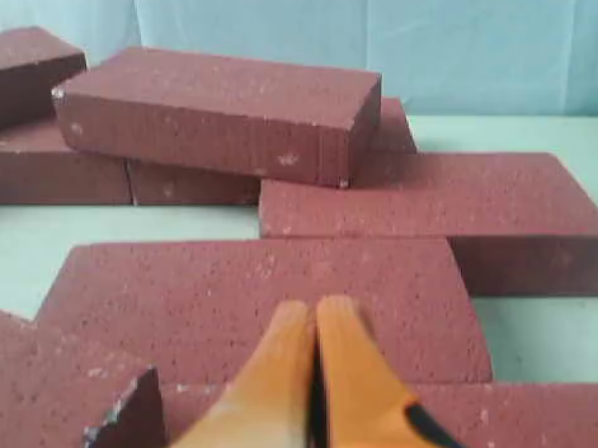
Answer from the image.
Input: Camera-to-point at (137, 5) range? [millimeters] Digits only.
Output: 656
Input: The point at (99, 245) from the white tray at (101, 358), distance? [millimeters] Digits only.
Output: No white tray in this image.
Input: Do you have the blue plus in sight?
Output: Nope.
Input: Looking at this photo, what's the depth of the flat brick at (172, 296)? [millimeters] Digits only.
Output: 359
